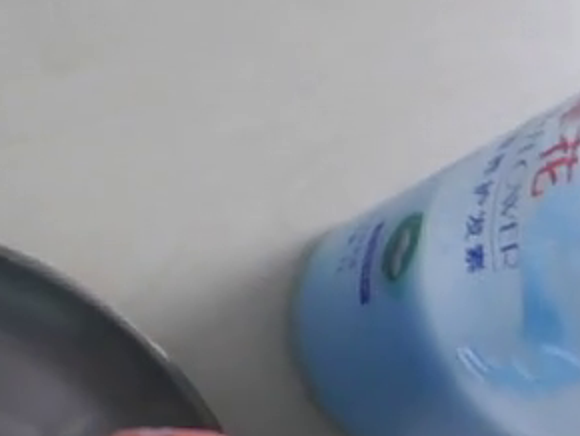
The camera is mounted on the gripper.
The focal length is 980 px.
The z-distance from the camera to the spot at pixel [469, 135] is 38.5 cm.
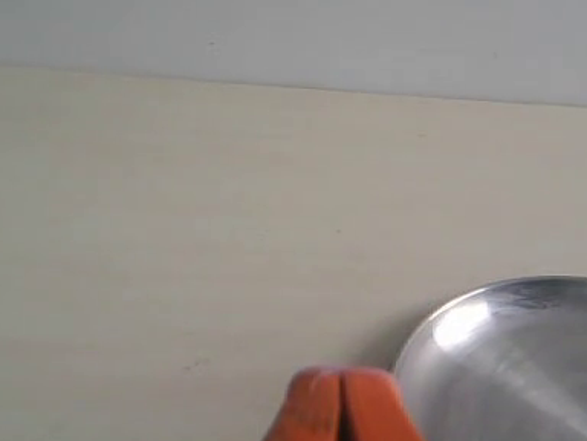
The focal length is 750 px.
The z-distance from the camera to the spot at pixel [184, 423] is 35.0 cm.
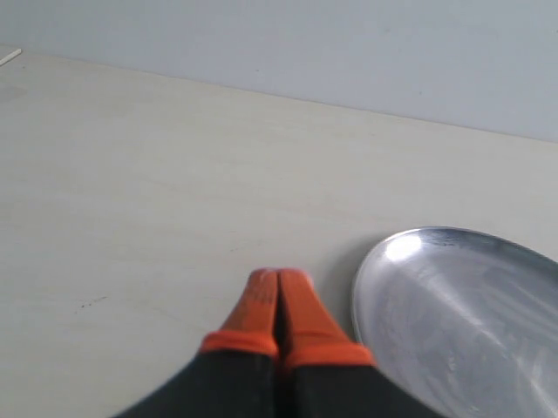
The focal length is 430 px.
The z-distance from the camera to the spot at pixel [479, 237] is 43.3 cm.
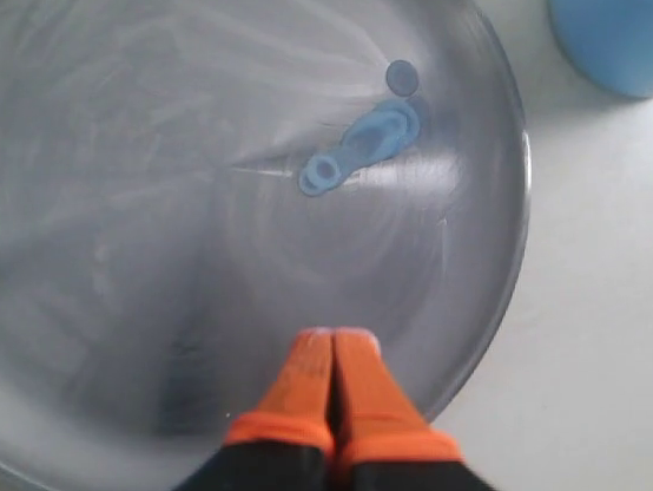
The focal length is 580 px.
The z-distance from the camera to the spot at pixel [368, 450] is 7.7 cm.
